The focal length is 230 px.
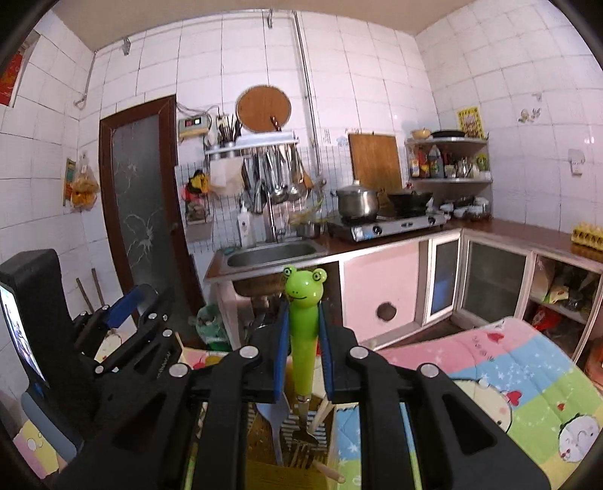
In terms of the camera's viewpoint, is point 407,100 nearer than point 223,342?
No

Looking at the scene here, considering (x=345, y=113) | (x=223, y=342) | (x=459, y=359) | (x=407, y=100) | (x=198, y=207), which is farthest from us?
(x=407, y=100)

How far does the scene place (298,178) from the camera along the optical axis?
4.723 ft

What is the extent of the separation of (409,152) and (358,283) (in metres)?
1.266

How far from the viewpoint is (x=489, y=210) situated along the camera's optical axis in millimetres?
1410

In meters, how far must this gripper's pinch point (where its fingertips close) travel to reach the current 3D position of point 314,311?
0.017

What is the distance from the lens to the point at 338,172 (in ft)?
5.119

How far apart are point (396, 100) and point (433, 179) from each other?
0.759 m

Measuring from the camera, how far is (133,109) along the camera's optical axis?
109.2cm

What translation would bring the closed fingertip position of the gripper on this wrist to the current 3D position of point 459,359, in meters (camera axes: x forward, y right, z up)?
(0.167, 0.267, -0.155)

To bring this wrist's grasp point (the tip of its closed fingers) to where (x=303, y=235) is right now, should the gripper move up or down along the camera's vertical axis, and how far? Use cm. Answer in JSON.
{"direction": "up", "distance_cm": 11.2}

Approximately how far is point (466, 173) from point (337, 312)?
142.6 centimetres

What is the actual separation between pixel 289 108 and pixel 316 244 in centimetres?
94.6

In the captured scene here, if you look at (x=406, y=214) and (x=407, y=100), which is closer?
(x=406, y=214)

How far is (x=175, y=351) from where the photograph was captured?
119 millimetres

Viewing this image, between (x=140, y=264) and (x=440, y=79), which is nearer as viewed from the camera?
(x=140, y=264)

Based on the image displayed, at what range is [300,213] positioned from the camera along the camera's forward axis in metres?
1.509

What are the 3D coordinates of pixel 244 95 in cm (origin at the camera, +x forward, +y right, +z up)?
(127.7, -39.0, 101.1)

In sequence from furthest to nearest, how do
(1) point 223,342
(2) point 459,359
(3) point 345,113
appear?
1. (3) point 345,113
2. (1) point 223,342
3. (2) point 459,359

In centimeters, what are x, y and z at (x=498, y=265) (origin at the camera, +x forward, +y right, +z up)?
(101.3, 116.0, -10.7)

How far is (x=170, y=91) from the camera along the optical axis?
114.4 cm

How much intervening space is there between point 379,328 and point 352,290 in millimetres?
378

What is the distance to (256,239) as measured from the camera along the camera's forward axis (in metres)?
1.489

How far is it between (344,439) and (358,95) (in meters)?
1.961

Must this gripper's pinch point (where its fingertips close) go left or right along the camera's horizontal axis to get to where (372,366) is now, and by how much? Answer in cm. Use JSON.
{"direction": "right", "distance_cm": 2.3}

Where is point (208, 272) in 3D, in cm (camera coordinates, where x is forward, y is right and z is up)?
(100.8, -43.3, -11.4)

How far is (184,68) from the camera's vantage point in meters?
1.125
